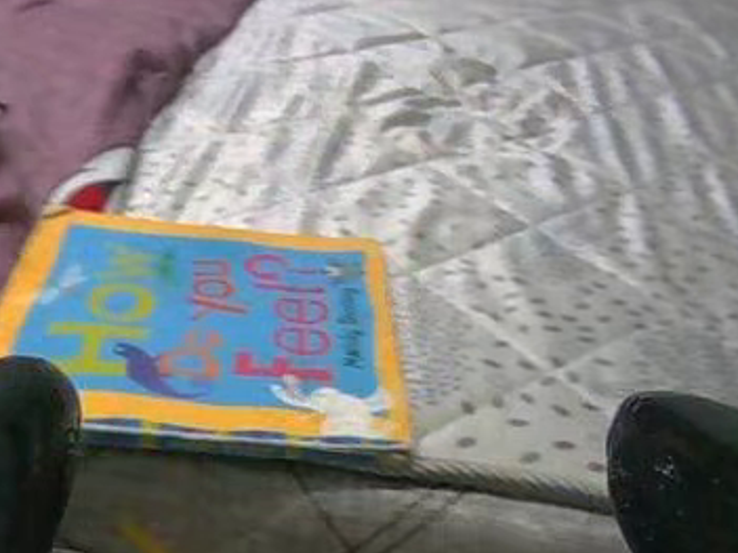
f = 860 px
Which is closer: the point at [398, 234], the stiff picture book at [196, 333]? Answer in a sentence.
I'd say the stiff picture book at [196, 333].
Give the depth of the point at [703, 64] relative to the camera. I need it in cm. Answer in a sentence.
Its depth is about 83.4 cm.
which of the point at [581, 38] and the point at [213, 329] does the camera see from farther away
Answer in a sentence.
That would be the point at [581, 38].
Can you tell how far the point at [26, 423] is from the camera (cm)? Answer in a sentence.
I'd say 8.2 cm.
Compute the depth of the point at [526, 5] in camera coordinates. I need it in cm. Tell me briefly.
Close to 92.5 cm.
